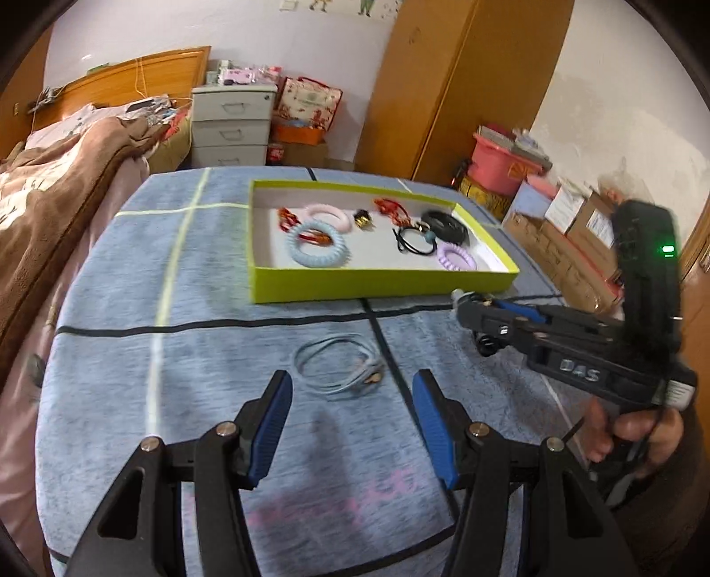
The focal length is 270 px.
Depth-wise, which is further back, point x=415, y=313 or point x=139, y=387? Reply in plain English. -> Point x=415, y=313, by depth.
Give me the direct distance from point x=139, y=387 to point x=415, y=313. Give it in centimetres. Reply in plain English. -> roughly 21.2 centimeters
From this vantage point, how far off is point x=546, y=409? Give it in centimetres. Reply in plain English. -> That's 18.4 centimeters.
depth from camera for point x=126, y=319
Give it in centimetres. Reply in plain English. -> Roughly 14.7 centimeters.
